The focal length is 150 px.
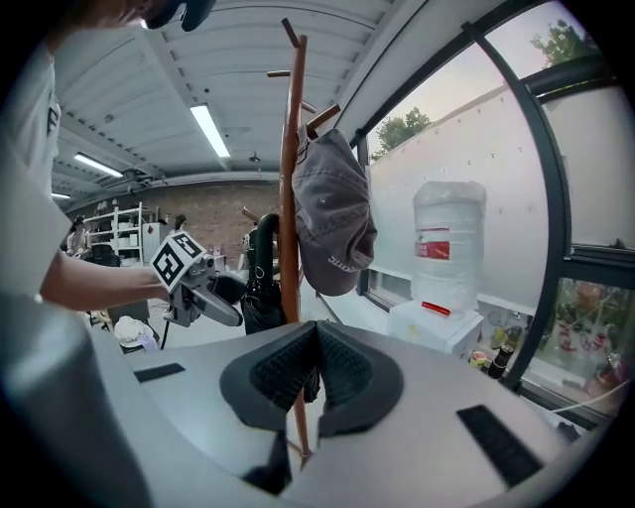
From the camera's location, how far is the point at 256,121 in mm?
1777

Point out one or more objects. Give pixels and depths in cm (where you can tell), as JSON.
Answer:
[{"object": "grey cap", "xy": [332, 218], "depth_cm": 16.0}, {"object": "water dispenser", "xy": [449, 248]}]

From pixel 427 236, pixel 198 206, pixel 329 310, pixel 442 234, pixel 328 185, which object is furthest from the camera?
pixel 198 206

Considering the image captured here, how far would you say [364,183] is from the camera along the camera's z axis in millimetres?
165

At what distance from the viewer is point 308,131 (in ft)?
0.727

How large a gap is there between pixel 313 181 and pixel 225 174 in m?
3.759

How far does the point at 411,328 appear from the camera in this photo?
0.459 meters

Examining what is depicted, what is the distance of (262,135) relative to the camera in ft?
7.027

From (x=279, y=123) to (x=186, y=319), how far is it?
271.0 centimetres

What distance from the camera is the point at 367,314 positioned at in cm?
143.3

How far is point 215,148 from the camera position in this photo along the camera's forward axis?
1774mm

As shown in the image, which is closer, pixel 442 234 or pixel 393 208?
pixel 442 234

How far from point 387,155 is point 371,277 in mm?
1480

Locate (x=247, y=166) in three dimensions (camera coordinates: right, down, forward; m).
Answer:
(-1.697, -1.983, 3.130)

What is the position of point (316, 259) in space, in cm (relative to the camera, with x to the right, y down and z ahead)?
(-0.4, 1.6, 22.7)

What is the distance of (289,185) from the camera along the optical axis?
0.229 m

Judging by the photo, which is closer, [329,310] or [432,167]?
[432,167]

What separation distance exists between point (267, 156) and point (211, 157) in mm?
1192
